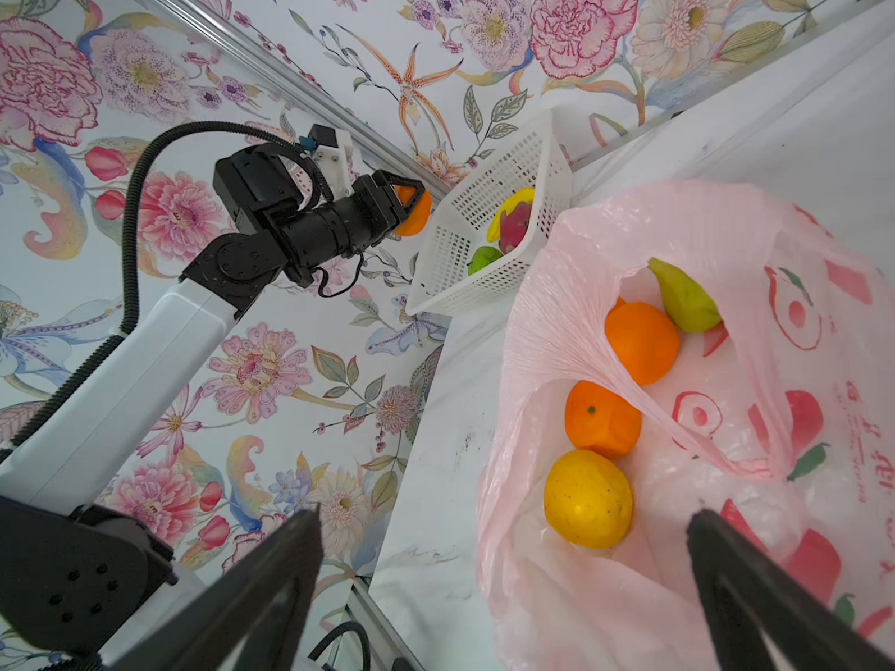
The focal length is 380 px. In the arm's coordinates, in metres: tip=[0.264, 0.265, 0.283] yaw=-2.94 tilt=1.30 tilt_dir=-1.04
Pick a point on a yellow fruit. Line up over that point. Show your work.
Yellow fruit: pixel (587, 492)
Spot straight below the gripper: (836, 609)
Error right in the image ~ -0.133 m
Error up in the image ~ 0.081 m
Image right, in the arm's axes = (cos(yaw), sin(yaw)) = (cos(-2.94), sin(-2.94)) = (-0.980, -0.200)
Image up, in the arm's axes = (-sin(yaw), cos(yaw)) = (0.200, -0.980)
Move = error right * image right + error up * image up = -0.133 * (-0.980, -0.200) + 0.081 * (0.200, -0.980) = (0.147, -0.053) m
Target = tip + move = (0.264, 0.265) + (0.147, -0.053) = (0.411, 0.212) m
Distance to move = sqrt(0.147**2 + (-0.053)**2) = 0.156 m
Lined up to begin with (within 0.02 m)? 0.156 >= 0.02, so no
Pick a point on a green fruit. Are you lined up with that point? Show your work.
Green fruit: pixel (688, 302)
Spot straight below the gripper: (836, 609)
Error right in the image ~ -0.001 m
Error up in the image ~ 0.205 m
Image right, in the arm's axes = (cos(yaw), sin(yaw)) = (cos(-2.94), sin(-2.94)) = (-0.980, -0.200)
Image up, in the arm's axes = (-sin(yaw), cos(yaw)) = (0.200, -0.980)
Move = error right * image right + error up * image up = -0.001 * (-0.980, -0.200) + 0.205 * (0.200, -0.980) = (0.042, -0.201) m
Target = tip + move = (0.264, 0.265) + (0.042, -0.201) = (0.306, 0.064) m
Distance to move = sqrt(0.042**2 + (-0.201)**2) = 0.205 m
Lined up (within 0.02 m)? 0.205 >= 0.02, so no
